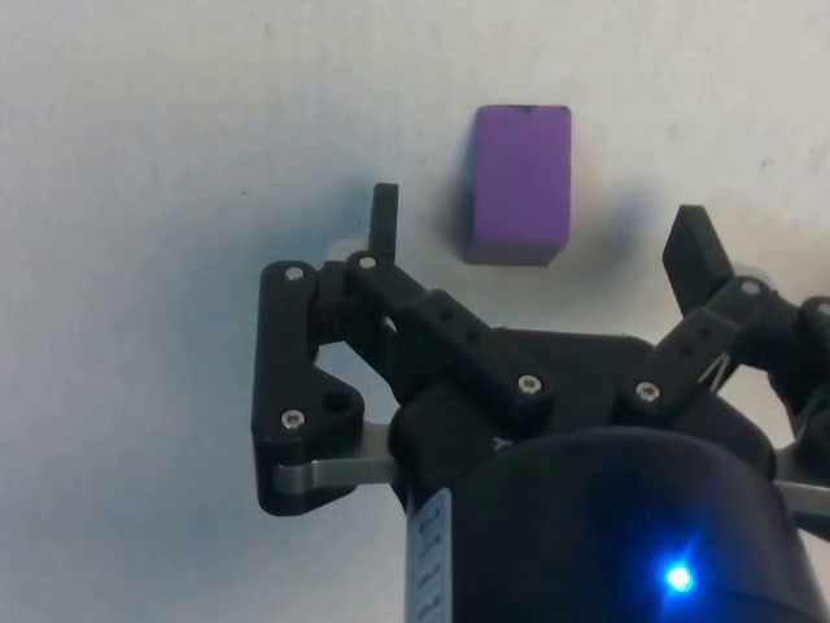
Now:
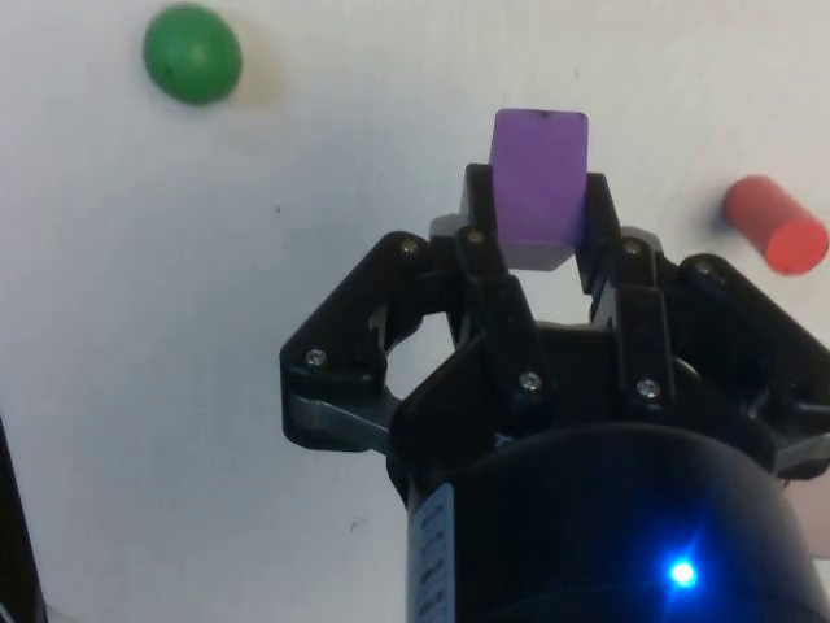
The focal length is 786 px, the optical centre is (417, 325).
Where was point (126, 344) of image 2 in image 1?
out of view
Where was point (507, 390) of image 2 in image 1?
moved
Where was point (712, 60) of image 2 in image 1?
out of view
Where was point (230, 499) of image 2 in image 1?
[56, 449]
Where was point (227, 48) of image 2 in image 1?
out of view
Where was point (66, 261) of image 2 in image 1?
out of view
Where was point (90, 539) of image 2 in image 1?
out of view
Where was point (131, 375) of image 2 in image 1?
out of view
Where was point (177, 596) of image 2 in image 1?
[9, 580]
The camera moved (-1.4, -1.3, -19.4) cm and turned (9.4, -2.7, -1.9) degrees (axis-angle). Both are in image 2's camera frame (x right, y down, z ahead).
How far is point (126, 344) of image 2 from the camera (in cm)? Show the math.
In image 1: out of view, so can't triangulate
Estimated depth: about 46.5 cm
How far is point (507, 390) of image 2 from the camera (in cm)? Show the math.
In image 1: it moved, so can't triangulate
Estimated depth: about 13.6 cm
